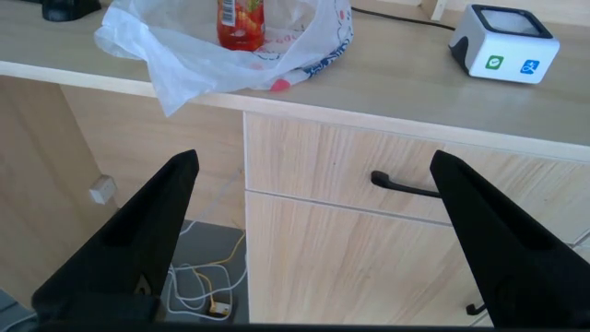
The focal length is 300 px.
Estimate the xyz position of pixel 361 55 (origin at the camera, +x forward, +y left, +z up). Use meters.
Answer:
(0.429, -0.094, 0.164)

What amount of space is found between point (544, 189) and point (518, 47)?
0.587 ft

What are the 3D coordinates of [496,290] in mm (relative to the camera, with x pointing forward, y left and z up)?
(91, -60, -35)

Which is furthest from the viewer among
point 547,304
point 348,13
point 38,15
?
point 38,15

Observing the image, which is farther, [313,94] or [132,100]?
[132,100]

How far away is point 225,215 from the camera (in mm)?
1217

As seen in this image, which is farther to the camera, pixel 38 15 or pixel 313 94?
pixel 38 15

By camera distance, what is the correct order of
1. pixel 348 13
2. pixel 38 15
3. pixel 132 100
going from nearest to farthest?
pixel 348 13 → pixel 38 15 → pixel 132 100

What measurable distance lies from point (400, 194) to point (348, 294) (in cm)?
28.2

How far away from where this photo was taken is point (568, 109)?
35.9 cm

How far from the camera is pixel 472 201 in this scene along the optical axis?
0.342 feet

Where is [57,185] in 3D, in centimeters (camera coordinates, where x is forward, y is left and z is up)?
(97.4, 76.5, -4.3)

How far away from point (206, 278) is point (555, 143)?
1.08 meters

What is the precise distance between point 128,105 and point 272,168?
0.75 metres

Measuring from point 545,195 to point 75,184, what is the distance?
125.2cm

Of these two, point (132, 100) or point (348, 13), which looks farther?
point (132, 100)

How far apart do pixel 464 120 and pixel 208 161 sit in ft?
2.80

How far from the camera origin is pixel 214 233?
122.5cm

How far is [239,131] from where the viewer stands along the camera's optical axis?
3.052 feet

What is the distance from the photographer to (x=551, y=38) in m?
0.38

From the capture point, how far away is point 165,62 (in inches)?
10.31

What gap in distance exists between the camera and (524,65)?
388 mm

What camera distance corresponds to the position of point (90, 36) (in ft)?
1.37
